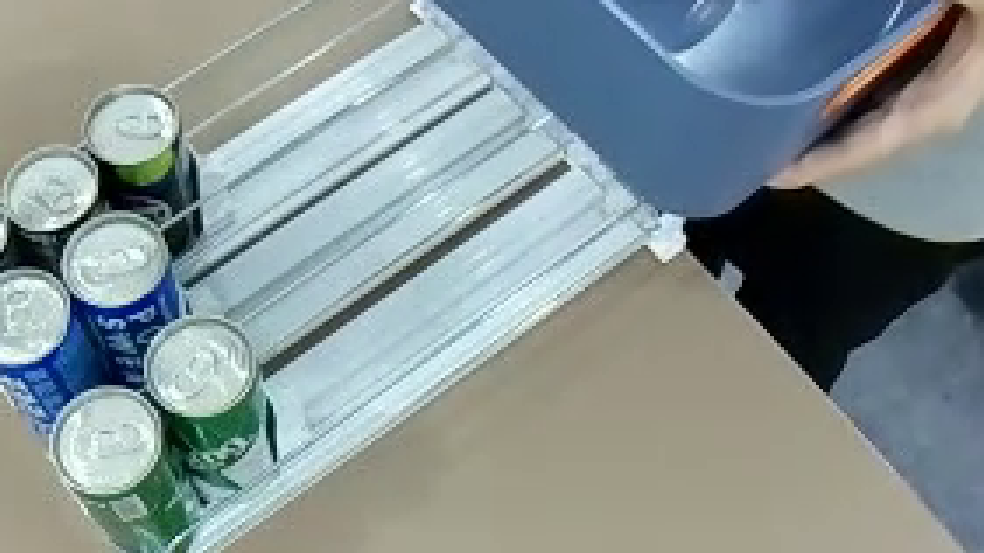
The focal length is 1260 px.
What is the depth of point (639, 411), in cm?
69.9
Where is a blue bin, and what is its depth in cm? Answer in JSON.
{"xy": [698, 85], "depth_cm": 42.1}
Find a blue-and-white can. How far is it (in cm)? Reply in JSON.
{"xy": [117, 260], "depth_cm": 59.7}
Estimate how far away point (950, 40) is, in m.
0.45
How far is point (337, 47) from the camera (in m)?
0.81
